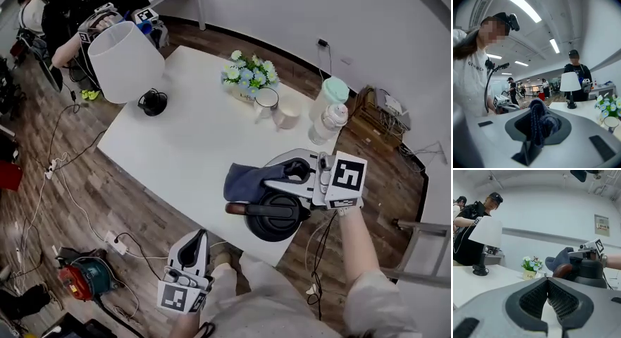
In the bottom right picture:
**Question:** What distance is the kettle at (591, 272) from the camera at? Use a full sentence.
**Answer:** Measured from the camera, the kettle at (591, 272) is 156 millimetres away.

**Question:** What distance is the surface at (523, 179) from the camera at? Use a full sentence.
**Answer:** Measured from the camera, the surface at (523, 179) is 1722 millimetres away.

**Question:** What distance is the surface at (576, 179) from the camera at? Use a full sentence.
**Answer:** Measured from the camera, the surface at (576, 179) is 1237 millimetres away.

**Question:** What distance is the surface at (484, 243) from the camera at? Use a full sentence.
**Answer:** Measured from the camera, the surface at (484, 243) is 356 millimetres away.

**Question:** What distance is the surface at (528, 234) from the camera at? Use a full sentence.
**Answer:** Measured from the camera, the surface at (528, 234) is 1903 millimetres away.

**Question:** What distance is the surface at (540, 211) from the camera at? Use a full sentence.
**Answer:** Measured from the camera, the surface at (540, 211) is 1782 millimetres away.

